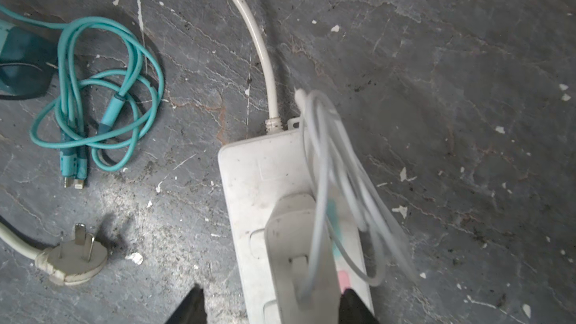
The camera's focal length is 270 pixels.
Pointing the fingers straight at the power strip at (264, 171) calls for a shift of 8 millimeters left and 3 millimeters up.
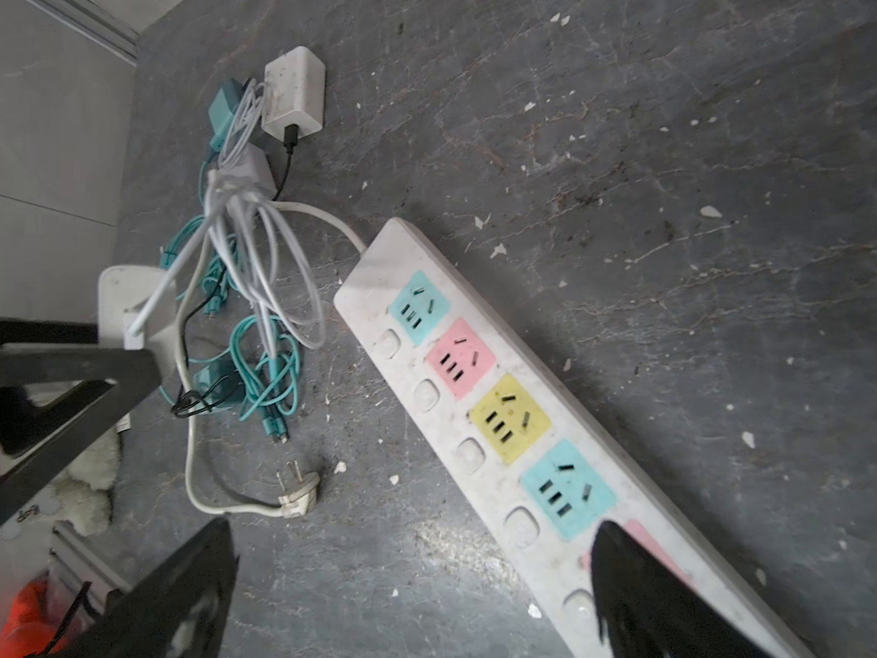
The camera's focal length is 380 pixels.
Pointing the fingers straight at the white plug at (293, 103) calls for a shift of 110 millimeters left and 97 millimeters up.
